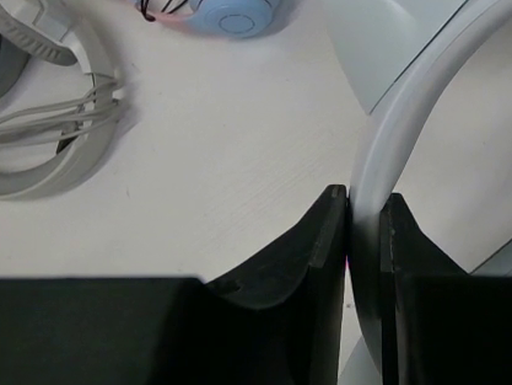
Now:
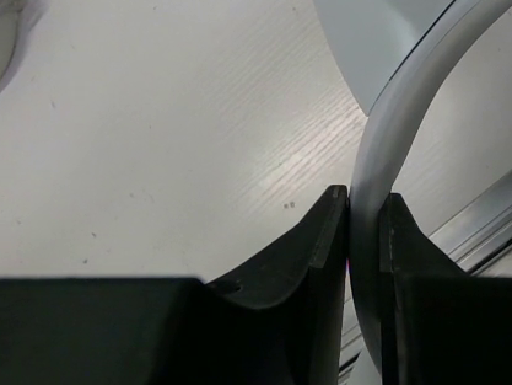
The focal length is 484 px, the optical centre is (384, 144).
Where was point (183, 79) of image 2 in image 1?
[239, 178]
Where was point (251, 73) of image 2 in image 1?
[292, 176]
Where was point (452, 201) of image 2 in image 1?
hidden
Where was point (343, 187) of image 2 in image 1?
on the gripper
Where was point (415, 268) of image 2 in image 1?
on the gripper
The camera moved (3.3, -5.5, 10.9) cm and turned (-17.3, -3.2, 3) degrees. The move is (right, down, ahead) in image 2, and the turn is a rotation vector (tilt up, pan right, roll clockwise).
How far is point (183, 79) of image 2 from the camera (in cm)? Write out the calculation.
In image 1: (239, 178)
Lens distortion: small
Corrected for the turn = (239, 178) rotated by (17.3, 3.2, -3) degrees = (263, 37)
Parallax in x = 263 - 183 = 80 px
Pixels from centre = 263 - 384 = -121 px
Depth = (focal length · move right - pixels from centre · move ahead) / parallax = (484 · 3.3 - (-121) · 10.9) / 80 = (1597.2 - (-1318.9)) / 80 = 2916.1 / 80 = 36.5 cm
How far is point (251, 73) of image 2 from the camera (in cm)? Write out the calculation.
In image 1: (292, 176)
Lens distortion: small
Corrected for the turn = (292, 176) rotated by (17.3, 3.2, -3) degrees = (316, 32)
Parallax in x = 316 - 251 = 65 px
Pixels from centre = 316 - 384 = -68 px
Depth = (focal length · move right - pixels from centre · move ahead) / parallax = (484 · 3.3 - (-68) · 10.9) / 65 = (1597.2 - (-741.2)) / 65 = 2338.4 / 65 = 36.0 cm
